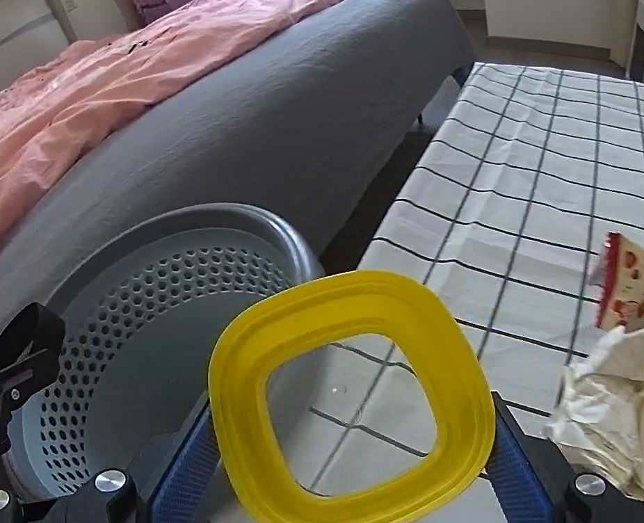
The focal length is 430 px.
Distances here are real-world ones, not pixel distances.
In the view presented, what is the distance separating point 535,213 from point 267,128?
0.367 meters

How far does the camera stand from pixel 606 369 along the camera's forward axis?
14.6 centimetres

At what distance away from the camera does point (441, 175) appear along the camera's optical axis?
308mm

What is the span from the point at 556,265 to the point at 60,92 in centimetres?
82.9

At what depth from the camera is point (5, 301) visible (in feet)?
1.081

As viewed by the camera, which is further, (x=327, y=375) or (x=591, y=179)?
(x=591, y=179)

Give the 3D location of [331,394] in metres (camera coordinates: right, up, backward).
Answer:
(0.004, -0.068, -0.211)

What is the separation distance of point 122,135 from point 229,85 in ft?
0.520

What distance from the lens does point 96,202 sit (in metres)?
0.404

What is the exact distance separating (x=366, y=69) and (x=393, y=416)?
0.645m

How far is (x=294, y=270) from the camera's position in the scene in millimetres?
252

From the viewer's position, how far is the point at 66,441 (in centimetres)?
28.4

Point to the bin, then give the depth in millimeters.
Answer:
(128,323), 384 millimeters

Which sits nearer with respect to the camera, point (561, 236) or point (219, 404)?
point (219, 404)

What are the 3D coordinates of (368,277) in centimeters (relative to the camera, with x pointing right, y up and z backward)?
(1.3, -0.4, -11.8)

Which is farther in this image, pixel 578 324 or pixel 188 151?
pixel 188 151

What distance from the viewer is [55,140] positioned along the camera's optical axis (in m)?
0.456

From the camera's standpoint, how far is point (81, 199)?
0.409 metres
